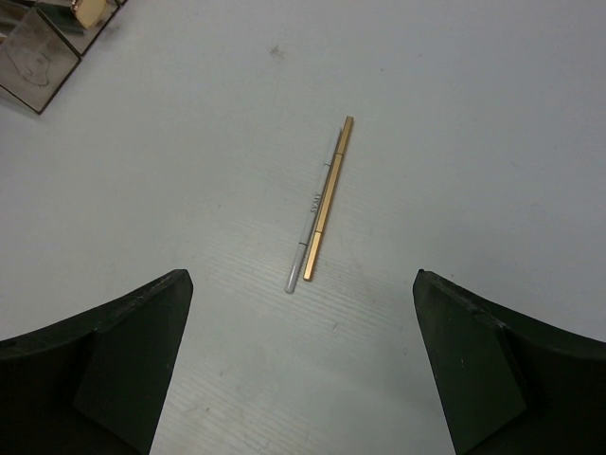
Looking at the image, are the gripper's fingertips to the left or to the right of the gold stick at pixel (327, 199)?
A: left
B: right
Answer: A: left
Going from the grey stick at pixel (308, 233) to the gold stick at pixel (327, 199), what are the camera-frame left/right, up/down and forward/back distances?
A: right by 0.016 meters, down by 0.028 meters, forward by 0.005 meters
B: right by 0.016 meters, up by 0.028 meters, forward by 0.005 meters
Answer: B: right by 0.016 meters, up by 0.028 meters, forward by 0.005 meters
